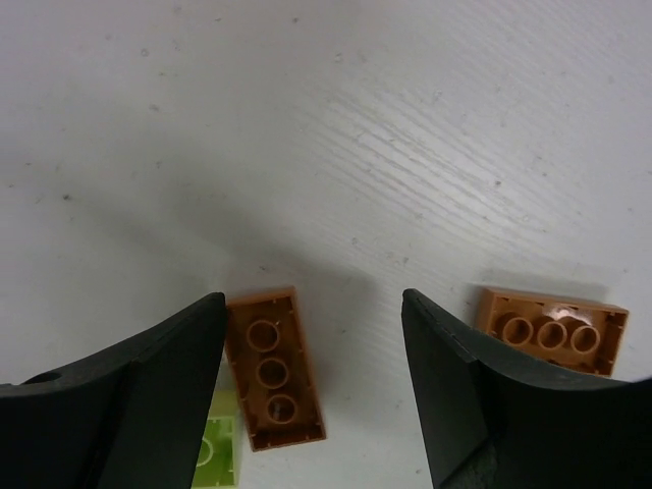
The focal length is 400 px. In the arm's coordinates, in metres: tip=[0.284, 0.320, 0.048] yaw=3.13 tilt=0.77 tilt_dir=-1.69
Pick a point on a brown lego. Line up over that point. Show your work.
Brown lego: pixel (574, 333)
Where the gripper would land: (310, 288)
Offset right in the image ≈ 0.113 m
Offset up in the image ≈ -0.023 m
Image right, in the arm's axes = (cos(yaw), sin(yaw)) = (cos(3.13), sin(3.13)) = (-1.000, 0.012)
Image up, in the arm's axes = (-sin(yaw), cos(yaw)) = (-0.012, -1.000)
Move = offset right × image right + offset up × image up = 0.113 × (-1.000, 0.012) + (-0.023) × (-0.012, -1.000) = (-0.113, 0.024) m
New position = tip + move = (0.284, 0.320) + (-0.113, 0.024) = (0.171, 0.344) m
Length of the move = √((-0.113)² + 0.024²) = 0.116 m
Lined up to begin with (within 0.02 m)? 0.116 ≥ 0.02, so no
